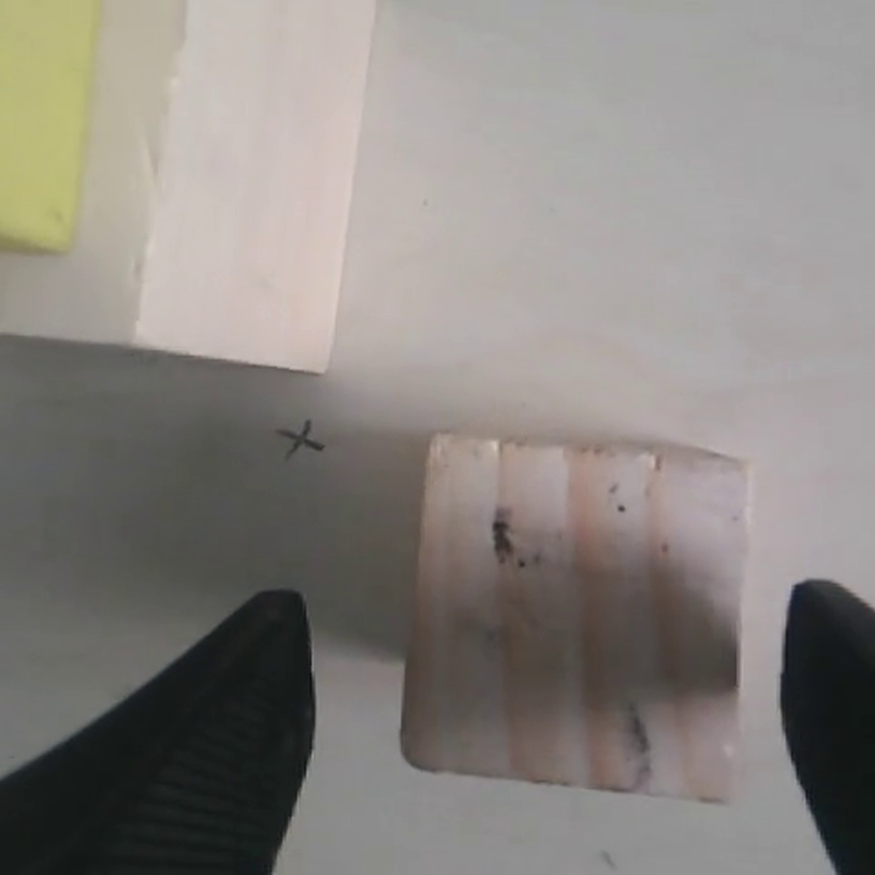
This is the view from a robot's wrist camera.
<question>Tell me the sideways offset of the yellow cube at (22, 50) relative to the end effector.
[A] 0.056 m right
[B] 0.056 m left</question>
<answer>[B] 0.056 m left</answer>
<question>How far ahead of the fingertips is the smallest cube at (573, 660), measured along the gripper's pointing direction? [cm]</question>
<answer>1.1 cm</answer>
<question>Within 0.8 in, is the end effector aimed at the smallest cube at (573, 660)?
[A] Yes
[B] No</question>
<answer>[A] Yes</answer>
